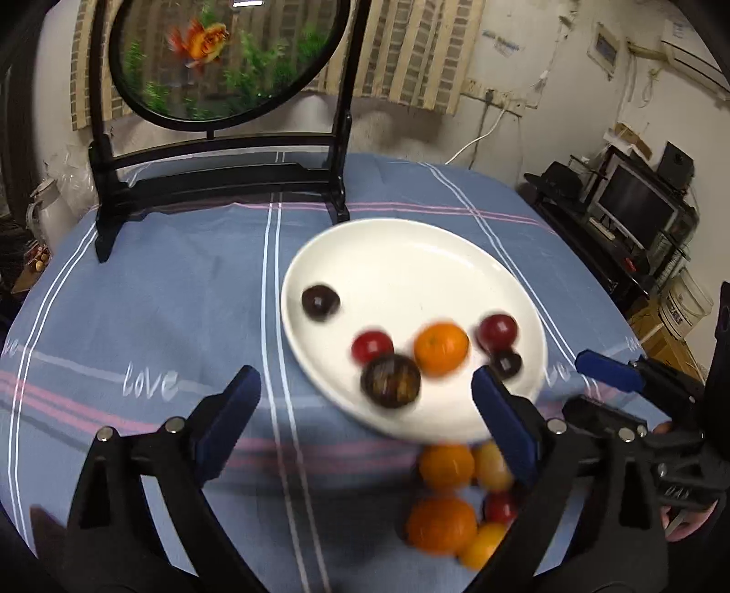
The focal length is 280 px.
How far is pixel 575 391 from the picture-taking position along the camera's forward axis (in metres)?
0.218

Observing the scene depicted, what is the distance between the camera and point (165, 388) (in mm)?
163

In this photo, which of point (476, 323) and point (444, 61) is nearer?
point (476, 323)

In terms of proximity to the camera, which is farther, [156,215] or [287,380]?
[156,215]

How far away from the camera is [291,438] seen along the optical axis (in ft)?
0.556

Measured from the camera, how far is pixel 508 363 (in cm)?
21.0

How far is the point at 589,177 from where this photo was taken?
3.147ft

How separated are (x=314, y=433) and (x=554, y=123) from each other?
149.6 cm

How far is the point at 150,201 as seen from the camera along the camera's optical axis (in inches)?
11.46

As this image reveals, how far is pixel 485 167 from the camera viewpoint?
42.06 inches

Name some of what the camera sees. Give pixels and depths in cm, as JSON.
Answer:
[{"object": "blue striped tablecloth", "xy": [160, 296], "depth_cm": 22.6}, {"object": "red fruit", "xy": [372, 347], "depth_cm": 19.9}, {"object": "red plum", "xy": [498, 332], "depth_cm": 22.3}, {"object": "large dark plum", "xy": [390, 381], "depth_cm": 17.6}, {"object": "black stand", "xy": [219, 182], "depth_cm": 31.7}, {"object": "white plate", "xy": [410, 255], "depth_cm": 31.6}]

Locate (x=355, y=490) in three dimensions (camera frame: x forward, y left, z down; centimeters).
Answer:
(15.1, 0.6, 13.3)

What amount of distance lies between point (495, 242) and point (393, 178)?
0.684 ft

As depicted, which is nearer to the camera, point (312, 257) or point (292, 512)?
point (292, 512)

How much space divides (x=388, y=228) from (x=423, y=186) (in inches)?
7.68

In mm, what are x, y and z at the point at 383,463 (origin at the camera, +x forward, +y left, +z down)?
(167, -13, 120)

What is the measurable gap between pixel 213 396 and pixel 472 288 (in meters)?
0.286

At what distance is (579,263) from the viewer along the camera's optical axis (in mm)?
413
